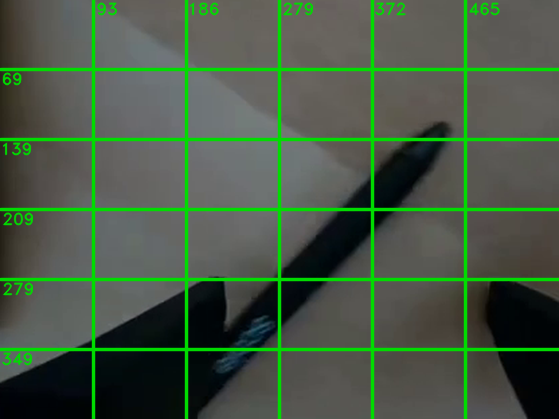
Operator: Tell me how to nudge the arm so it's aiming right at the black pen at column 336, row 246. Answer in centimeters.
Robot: left 0.7 centimeters / up 1.2 centimeters
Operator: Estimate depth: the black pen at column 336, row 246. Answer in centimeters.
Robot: 10.7 centimeters
